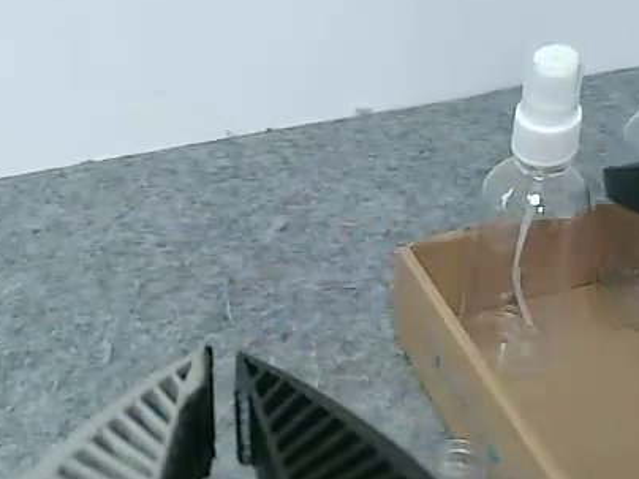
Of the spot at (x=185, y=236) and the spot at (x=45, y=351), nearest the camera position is the spot at (x=45, y=351).
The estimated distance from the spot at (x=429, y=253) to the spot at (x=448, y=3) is 26.0 centimetres.
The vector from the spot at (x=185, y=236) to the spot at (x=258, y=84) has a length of 14.4 centimetres.
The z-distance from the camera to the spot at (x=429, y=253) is 36.9 centimetres.
